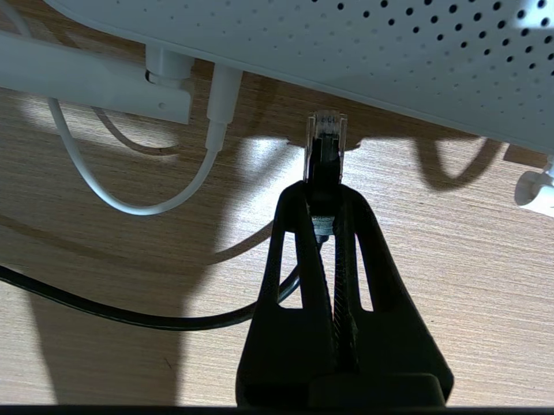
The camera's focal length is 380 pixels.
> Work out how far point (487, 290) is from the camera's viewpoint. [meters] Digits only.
0.183
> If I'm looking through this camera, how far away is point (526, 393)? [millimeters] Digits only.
220
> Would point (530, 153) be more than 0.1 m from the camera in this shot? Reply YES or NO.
YES
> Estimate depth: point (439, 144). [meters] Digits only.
0.147
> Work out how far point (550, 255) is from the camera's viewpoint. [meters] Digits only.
0.172
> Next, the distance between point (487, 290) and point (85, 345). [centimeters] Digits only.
21.4
